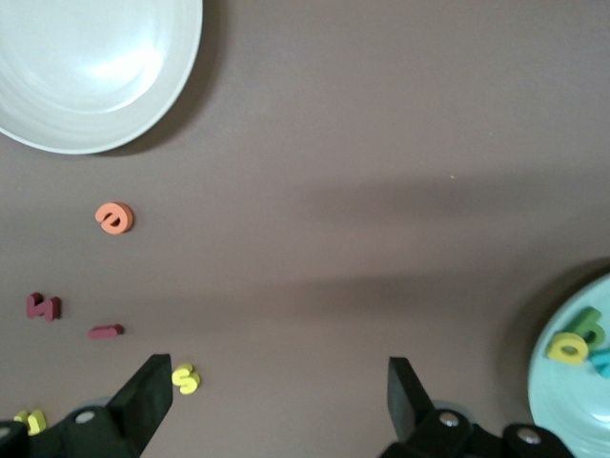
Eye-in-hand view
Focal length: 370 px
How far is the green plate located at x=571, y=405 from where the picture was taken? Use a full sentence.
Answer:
The green plate located at x=571, y=405 lies at roughly 30.8 cm from the camera.
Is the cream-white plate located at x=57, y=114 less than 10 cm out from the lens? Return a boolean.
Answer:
false
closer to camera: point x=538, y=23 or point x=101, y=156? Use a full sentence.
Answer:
Comparing point x=538, y=23 and point x=101, y=156, the smaller distance from the camera belongs to point x=538, y=23.
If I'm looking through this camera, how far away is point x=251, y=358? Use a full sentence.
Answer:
The distance between the lens and point x=251, y=358 is 32.5 cm.
